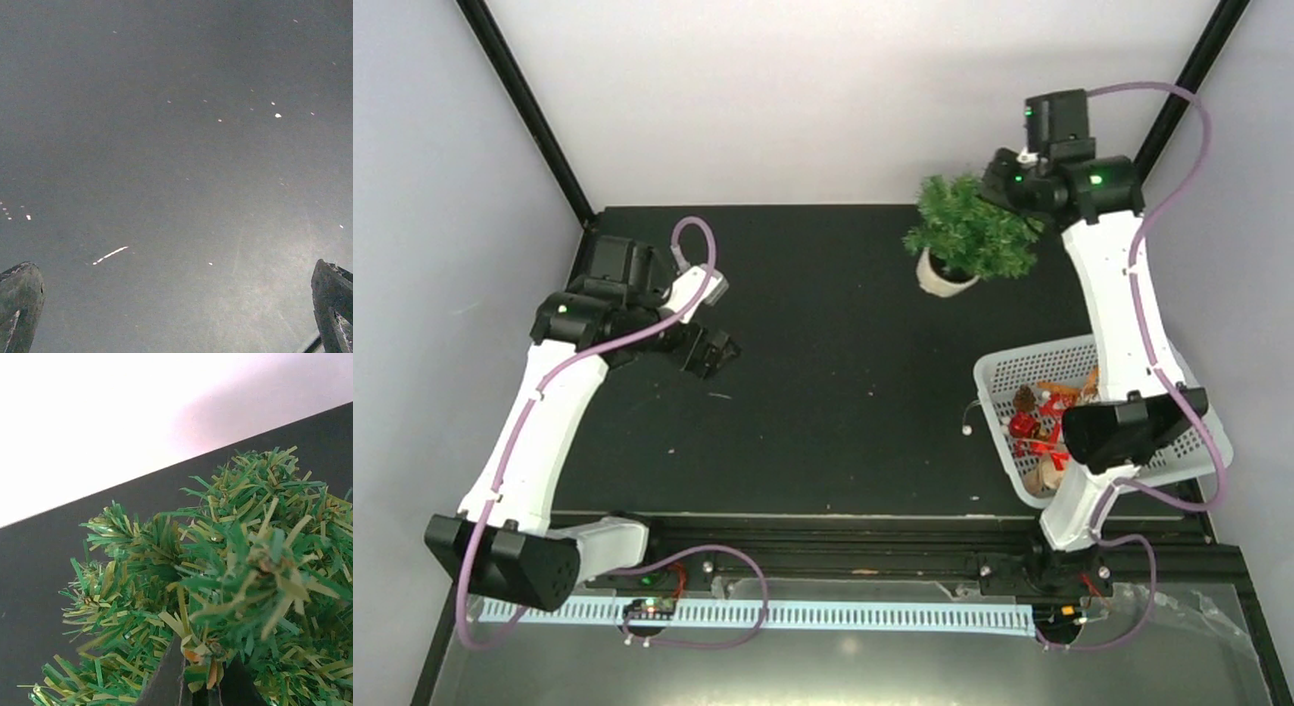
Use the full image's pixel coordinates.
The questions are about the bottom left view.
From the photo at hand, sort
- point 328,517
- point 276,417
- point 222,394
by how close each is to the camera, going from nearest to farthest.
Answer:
1. point 328,517
2. point 222,394
3. point 276,417

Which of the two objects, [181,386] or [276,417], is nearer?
[181,386]

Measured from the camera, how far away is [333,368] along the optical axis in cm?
42.2

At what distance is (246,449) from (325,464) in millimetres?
124

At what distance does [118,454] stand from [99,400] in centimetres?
11.4

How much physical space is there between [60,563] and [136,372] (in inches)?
14.26

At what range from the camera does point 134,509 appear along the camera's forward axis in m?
0.57

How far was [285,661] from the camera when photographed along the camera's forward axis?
0.344 ft

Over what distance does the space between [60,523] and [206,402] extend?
360 millimetres

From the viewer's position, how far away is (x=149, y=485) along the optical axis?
1.890 feet

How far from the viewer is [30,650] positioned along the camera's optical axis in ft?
1.84

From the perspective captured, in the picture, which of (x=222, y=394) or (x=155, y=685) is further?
(x=222, y=394)

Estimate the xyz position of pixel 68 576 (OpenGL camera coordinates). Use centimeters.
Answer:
(-19.1, -8.3, -58.0)

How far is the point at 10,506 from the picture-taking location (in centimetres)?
62.5

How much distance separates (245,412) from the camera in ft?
1.56

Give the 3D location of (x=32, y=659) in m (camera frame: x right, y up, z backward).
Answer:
(-0.245, -0.221, -0.553)

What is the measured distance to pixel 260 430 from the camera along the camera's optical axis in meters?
0.52
